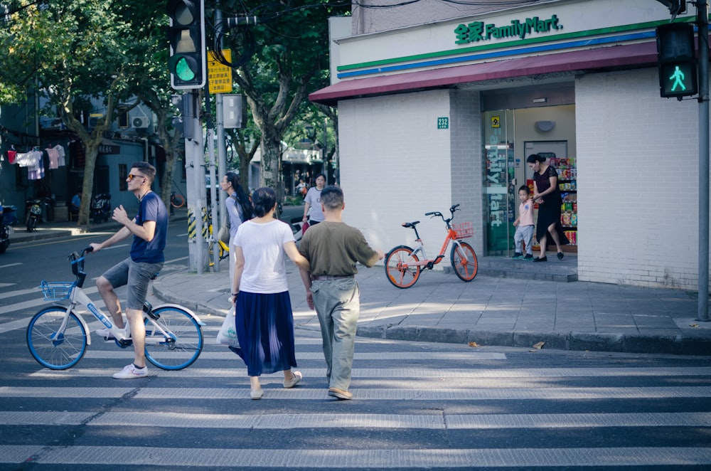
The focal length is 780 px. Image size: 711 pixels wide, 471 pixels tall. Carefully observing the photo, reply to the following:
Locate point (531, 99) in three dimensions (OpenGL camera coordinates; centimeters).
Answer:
(310, 240, -1370)

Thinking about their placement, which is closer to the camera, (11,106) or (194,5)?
(194,5)

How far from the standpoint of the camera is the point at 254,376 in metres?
6.38

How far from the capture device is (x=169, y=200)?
36188 mm

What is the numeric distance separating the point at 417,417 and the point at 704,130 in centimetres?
491

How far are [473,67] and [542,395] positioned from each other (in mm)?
8401

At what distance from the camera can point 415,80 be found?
14.0 metres

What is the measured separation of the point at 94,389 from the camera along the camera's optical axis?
22.4ft

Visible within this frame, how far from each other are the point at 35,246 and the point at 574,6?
16.6 m

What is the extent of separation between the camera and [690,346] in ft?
26.1

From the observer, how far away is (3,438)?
18.0 feet

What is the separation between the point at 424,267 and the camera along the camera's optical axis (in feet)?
40.2

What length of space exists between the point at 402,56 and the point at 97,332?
9.13 metres

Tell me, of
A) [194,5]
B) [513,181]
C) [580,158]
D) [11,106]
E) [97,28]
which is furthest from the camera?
[11,106]

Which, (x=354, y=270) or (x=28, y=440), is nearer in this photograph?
(x=28, y=440)

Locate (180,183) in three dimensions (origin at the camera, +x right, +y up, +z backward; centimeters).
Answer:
(-1098, 324, -4881)

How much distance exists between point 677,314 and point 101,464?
694cm

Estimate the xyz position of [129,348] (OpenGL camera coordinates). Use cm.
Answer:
(-254, -127, -872)

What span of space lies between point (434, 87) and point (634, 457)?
9992 mm

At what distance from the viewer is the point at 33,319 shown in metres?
7.63

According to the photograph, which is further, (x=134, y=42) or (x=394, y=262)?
(x=134, y=42)

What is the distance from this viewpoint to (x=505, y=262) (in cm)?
1377

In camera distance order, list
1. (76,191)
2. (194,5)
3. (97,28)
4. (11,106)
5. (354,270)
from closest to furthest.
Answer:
(354,270)
(194,5)
(97,28)
(11,106)
(76,191)
